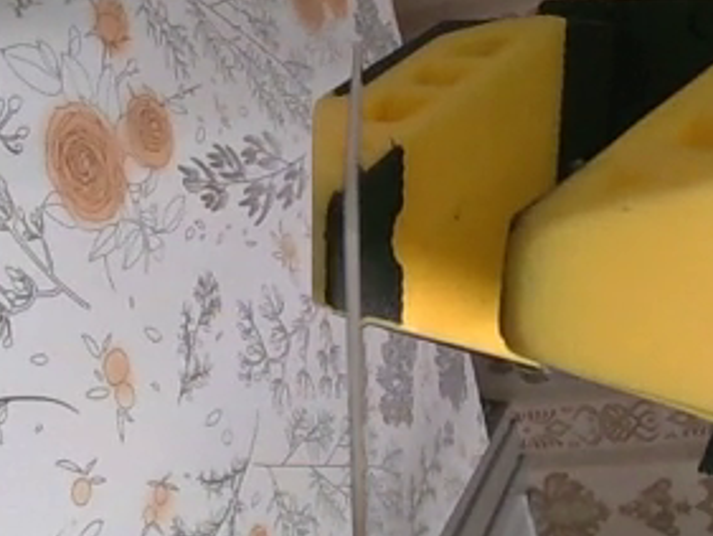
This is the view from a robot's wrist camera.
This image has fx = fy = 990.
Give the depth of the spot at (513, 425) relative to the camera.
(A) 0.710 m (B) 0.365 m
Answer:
A
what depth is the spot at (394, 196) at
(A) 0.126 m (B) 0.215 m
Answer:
A
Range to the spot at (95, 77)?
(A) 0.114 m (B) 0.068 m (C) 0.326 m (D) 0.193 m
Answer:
C
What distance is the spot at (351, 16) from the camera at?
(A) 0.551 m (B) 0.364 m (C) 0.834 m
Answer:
A
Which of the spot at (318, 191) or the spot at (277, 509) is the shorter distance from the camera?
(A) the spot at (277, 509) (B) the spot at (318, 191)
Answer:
B
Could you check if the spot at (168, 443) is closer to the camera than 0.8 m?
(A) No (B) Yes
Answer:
B
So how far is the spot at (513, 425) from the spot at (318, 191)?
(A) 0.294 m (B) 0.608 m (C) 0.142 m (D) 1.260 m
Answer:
B
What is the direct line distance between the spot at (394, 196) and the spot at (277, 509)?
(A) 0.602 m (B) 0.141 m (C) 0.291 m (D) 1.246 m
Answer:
C
